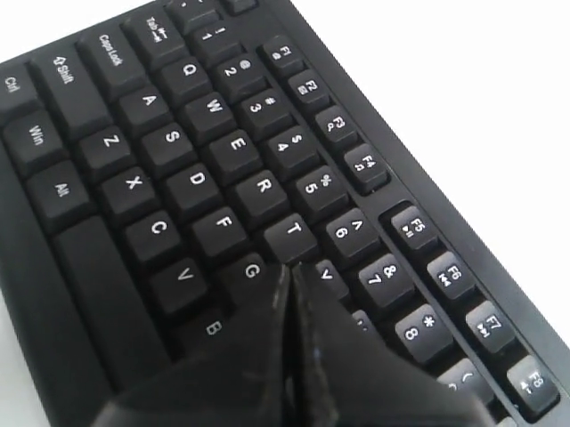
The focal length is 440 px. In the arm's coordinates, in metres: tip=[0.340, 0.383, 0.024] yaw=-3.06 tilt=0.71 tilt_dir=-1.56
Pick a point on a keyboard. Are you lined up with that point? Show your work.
Keyboard: pixel (220, 153)
Where the gripper would land, going straight down: (284, 324)
Error right in the picture ~ -0.024 m
Error up in the picture ~ 0.058 m
Picture right, in the arm's axes = (cos(yaw), sin(yaw)) = (cos(-3.06), sin(-3.06)) = (-0.997, -0.082)
Picture up, in the arm's axes = (-sin(yaw), cos(yaw)) = (0.082, -0.997)
Move = error right * picture right + error up * picture up = -0.024 * (-0.997, -0.082) + 0.058 * (0.082, -0.997) = (0.029, -0.056) m
New position = tip + move = (0.340, 0.383) + (0.029, -0.056) = (0.369, 0.327) m
Length of the move = sqrt(0.029**2 + (-0.056)**2) = 0.063 m
Lined up (within 0.02 m)? 0.063 >= 0.02, so no
